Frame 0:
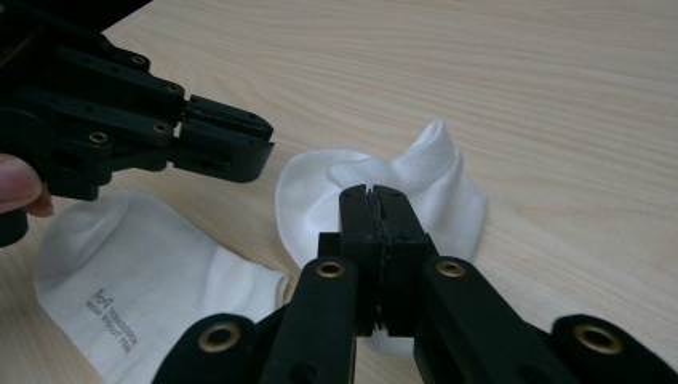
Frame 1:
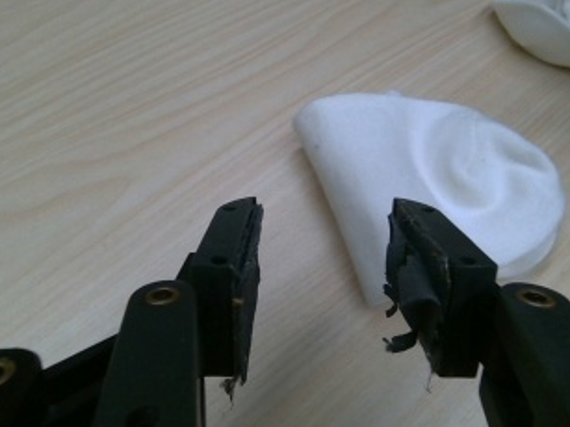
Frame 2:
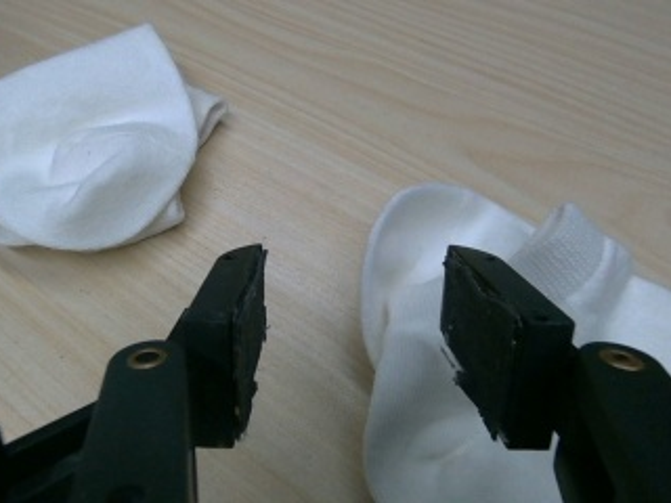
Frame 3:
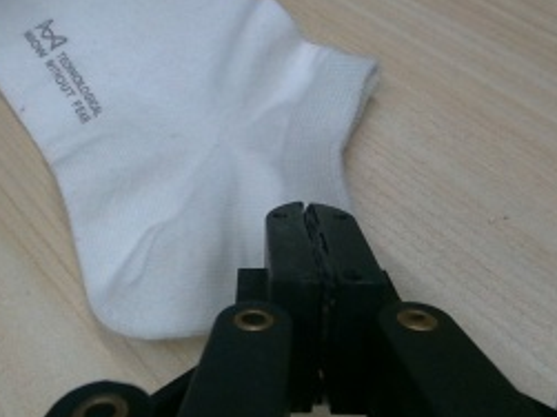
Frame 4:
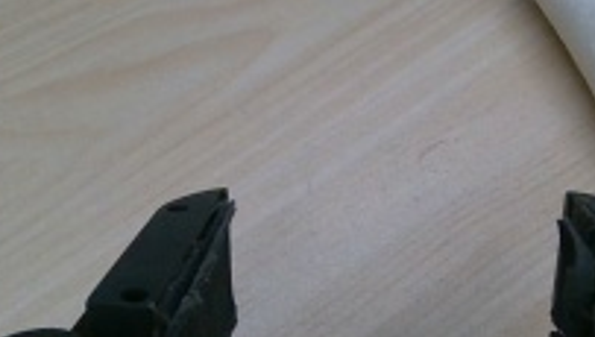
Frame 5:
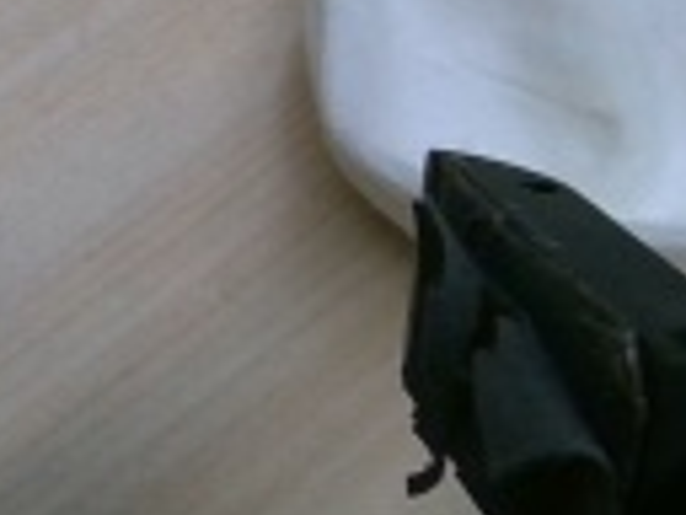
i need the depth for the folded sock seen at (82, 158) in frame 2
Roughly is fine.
148 mm.
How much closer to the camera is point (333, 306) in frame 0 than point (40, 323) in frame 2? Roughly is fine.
73 mm.
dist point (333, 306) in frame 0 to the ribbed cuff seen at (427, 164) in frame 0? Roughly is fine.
90 mm.
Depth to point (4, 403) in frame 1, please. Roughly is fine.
52 mm.
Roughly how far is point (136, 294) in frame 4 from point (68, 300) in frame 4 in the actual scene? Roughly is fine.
75 mm.
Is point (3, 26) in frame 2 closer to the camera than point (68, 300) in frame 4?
No.
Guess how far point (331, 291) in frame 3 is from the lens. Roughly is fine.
72 mm.
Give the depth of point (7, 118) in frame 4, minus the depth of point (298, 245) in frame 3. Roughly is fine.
89 mm.
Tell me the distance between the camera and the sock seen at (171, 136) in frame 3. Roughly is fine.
118 mm.
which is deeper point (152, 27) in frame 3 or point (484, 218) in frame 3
Point (152, 27) in frame 3.
